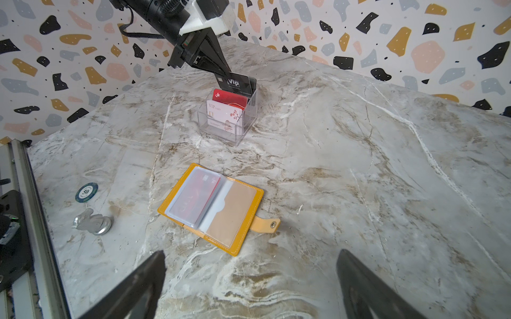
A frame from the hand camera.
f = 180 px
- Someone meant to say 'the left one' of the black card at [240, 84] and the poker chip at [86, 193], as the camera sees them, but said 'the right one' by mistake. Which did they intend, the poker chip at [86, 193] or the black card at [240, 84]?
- The poker chip.
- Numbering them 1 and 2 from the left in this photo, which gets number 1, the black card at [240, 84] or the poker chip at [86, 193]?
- The poker chip.
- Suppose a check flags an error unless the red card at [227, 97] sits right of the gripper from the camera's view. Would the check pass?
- No.
